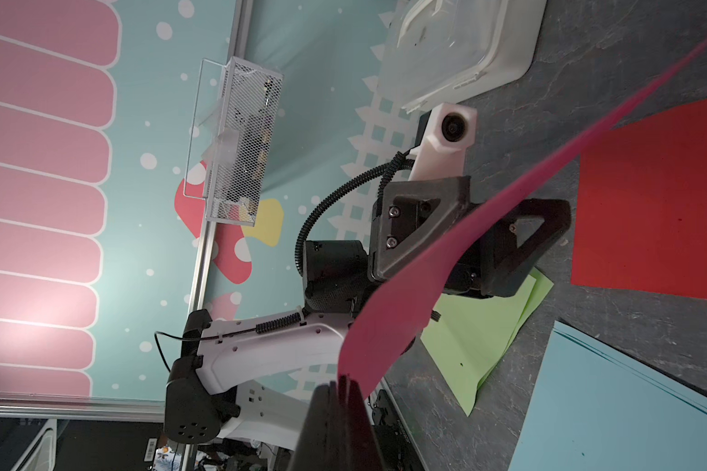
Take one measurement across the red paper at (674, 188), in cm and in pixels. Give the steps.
True size ≈ 14.8 cm
Edges: (674, 108), (674, 294)
Size in the image = 294 - 108 = 186 px
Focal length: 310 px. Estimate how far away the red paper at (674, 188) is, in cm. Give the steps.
Distance = focal length × true size / size in the image = 310 × 14.8 / 186 = 24.7 cm
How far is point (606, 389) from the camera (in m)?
0.276
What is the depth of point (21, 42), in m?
0.532
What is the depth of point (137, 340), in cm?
72.1
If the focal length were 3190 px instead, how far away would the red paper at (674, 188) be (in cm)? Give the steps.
Distance = focal length × true size / size in the image = 3190 × 14.8 / 186 = 253.8 cm
